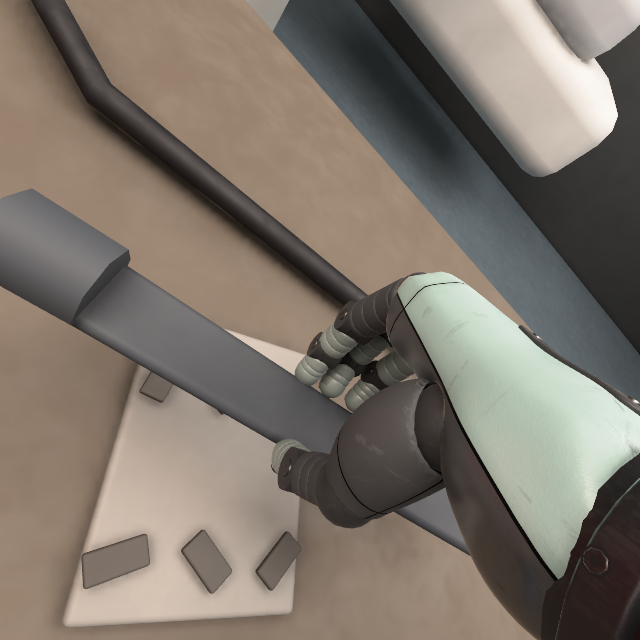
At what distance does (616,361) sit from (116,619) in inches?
152.59

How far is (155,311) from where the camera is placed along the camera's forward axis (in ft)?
0.562

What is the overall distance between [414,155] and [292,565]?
2553 millimetres

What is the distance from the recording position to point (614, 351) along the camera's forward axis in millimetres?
3213

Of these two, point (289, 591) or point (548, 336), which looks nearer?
point (289, 591)

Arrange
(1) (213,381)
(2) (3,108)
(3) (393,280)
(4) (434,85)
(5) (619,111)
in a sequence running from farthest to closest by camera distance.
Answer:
(4) (434,85) > (5) (619,111) > (3) (393,280) > (2) (3,108) > (1) (213,381)

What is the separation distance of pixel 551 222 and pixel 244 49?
342.6 cm

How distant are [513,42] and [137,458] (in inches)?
84.83

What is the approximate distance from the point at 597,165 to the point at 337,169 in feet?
10.570

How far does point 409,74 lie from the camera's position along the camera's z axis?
2.909 m

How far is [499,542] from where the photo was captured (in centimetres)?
6.9

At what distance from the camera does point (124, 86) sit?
1.113ft

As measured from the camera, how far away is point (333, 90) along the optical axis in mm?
2150

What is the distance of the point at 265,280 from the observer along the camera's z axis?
1.142ft

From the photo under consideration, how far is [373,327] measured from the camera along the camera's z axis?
0.163 m

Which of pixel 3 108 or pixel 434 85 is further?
pixel 434 85

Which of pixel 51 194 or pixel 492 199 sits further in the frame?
pixel 492 199

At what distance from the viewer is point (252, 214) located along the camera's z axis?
334 mm

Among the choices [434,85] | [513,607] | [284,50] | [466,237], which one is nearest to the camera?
[513,607]

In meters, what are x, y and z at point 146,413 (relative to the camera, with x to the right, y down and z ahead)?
(-0.107, 0.058, 0.241)

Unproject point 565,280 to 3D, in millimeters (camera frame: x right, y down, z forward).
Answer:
(2008, -323, 3179)

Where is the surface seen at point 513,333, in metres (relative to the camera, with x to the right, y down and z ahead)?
(0.050, 0.003, 0.100)

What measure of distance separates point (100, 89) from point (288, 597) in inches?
14.96
